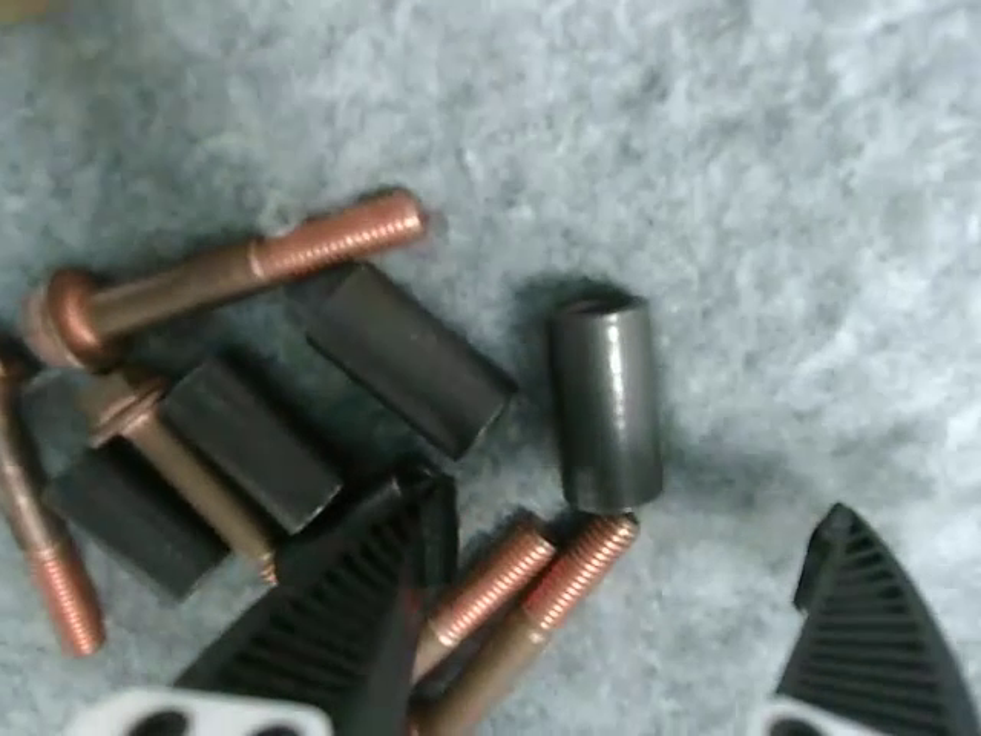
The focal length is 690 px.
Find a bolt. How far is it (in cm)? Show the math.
Location: (77, 321)
Endpoints: (25, 332), (401, 245)
Span in the image = √((401 - 25)² + (332 - 245)²) = 386 px
True span ≈ 7.0 cm
Distance = focal length · true span / span in the image = 690 · 7.0 / 386 = 12.5 cm
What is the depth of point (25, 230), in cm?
13.1
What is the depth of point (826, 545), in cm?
10.3
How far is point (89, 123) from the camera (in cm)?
12.3
